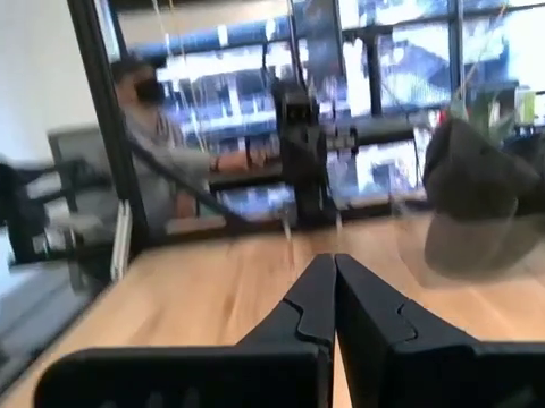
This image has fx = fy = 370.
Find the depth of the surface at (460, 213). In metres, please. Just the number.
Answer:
0.457
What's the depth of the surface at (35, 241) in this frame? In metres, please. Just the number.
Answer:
0.815
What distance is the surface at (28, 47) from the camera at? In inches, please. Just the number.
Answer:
103.9
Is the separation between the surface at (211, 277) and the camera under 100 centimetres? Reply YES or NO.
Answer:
YES
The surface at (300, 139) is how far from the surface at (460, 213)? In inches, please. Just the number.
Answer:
9.8
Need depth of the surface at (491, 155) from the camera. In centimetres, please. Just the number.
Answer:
42.1
